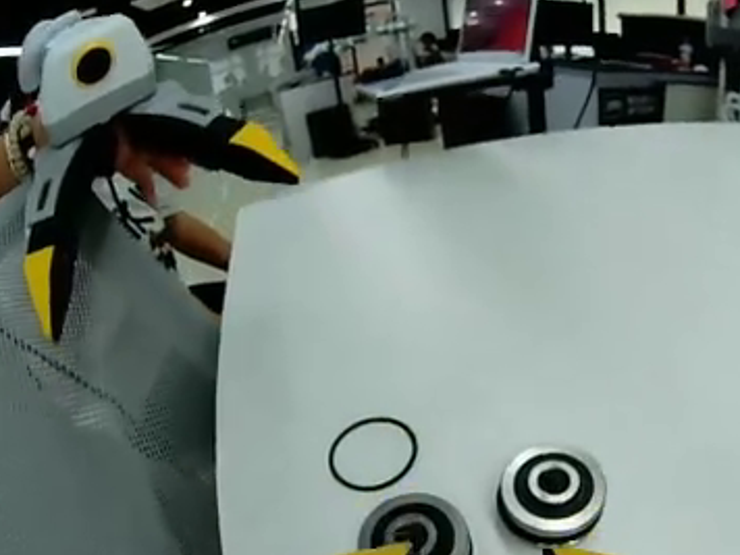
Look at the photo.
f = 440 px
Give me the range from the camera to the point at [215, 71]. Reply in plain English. Measured from the camera, the point at [215, 71] is 16.3 feet away.
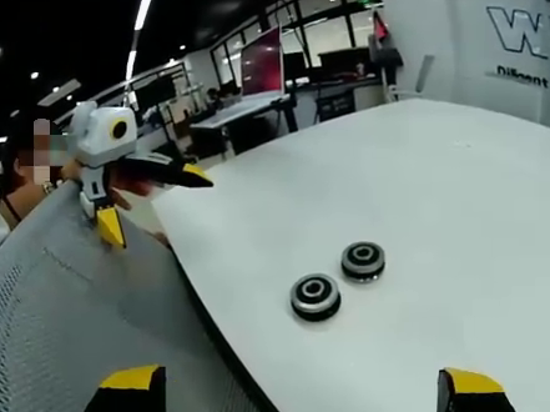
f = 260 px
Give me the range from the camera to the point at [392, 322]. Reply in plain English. Measured from the camera, the point at [392, 322] is 0.6 feet away.
